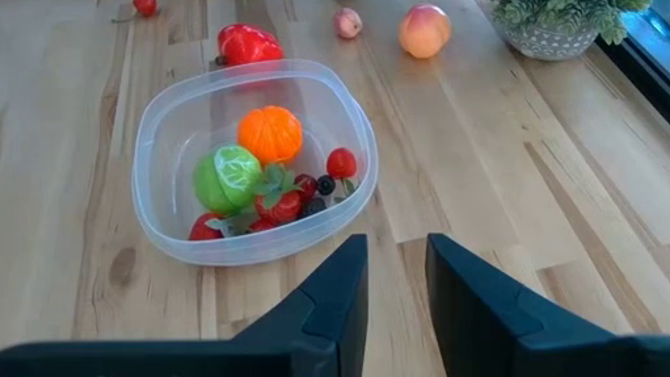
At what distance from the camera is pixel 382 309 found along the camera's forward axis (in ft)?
0.943

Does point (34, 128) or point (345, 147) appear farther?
point (34, 128)

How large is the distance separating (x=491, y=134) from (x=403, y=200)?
0.359 ft

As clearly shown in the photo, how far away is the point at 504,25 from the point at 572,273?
234 mm

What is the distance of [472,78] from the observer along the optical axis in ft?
1.379

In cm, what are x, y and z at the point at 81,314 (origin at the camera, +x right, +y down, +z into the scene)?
(-17.0, 8.5, 29.9)

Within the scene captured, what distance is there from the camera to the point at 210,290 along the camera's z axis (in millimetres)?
303

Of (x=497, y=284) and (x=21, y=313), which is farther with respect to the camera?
(x=21, y=313)

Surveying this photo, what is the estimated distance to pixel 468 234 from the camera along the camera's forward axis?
1.040 ft

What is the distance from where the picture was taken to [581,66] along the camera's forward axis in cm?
42.3

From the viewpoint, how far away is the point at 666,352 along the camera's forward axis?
0.034 m

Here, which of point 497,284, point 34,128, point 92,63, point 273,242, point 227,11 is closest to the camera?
point 497,284

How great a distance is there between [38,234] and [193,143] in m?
0.133

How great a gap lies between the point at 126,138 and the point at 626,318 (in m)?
0.421

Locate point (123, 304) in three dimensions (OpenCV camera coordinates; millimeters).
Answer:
(-144, 79, 302)

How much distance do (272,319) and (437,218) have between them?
27.6 centimetres

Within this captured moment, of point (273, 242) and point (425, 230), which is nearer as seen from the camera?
point (273, 242)

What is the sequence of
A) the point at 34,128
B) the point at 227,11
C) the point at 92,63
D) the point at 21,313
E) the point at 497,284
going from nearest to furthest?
the point at 497,284 < the point at 21,313 < the point at 34,128 < the point at 92,63 < the point at 227,11

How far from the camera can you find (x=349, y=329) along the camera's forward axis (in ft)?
0.226

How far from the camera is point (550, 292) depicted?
28.7cm

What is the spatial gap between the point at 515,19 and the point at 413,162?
158 mm

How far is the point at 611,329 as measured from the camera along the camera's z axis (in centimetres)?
26.9

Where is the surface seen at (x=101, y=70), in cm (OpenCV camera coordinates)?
(-24.1, -12.3, 45.4)
